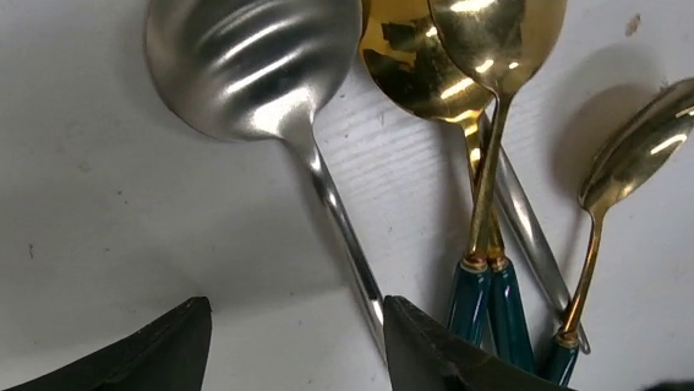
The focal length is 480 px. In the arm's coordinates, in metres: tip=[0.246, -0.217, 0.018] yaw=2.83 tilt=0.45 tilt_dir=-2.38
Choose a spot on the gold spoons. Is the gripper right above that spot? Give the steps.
Gold spoons: pixel (492, 26)
Where the gripper would land: (289, 294)
Offset right in the picture: about 0.048 m
Offset up in the picture: about 0.079 m
Picture right, in the arm's axes = (cos(yaw), sin(yaw)) = (cos(2.83), sin(2.83)) = (-0.952, 0.307)
Picture up, in the arm's axes = (-sin(yaw), cos(yaw)) = (-0.307, -0.952)
Move = offset right * picture right + offset up * picture up = 0.048 * (-0.952, 0.307) + 0.079 * (-0.307, -0.952) = (-0.070, -0.060) m
Target = tip + move = (0.246, -0.217) + (-0.070, -0.060) = (0.176, -0.277) m
Length of the move = sqrt((-0.070)^2 + (-0.060)^2) = 0.092 m
Lined up (within 0.02 m)? 0.092 >= 0.02, so no
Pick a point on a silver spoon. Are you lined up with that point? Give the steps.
Silver spoon: pixel (253, 38)
Where the gripper would land: (289, 294)
Offset right in the picture: about -0.009 m
Offset up in the picture: about 0.078 m
Picture right, in the arm's axes = (cos(yaw), sin(yaw)) = (cos(2.83), sin(2.83)) = (-0.952, 0.307)
Picture up, in the arm's axes = (-sin(yaw), cos(yaw)) = (-0.307, -0.952)
Move = offset right * picture right + offset up * picture up = -0.009 * (-0.952, 0.307) + 0.078 * (-0.307, -0.952) = (-0.015, -0.077) m
Target = tip + move = (0.246, -0.217) + (-0.015, -0.077) = (0.231, -0.294) m
Length of the move = sqrt((-0.015)^2 + (-0.077)^2) = 0.078 m
Lined up (within 0.02 m)? 0.078 >= 0.02, so no
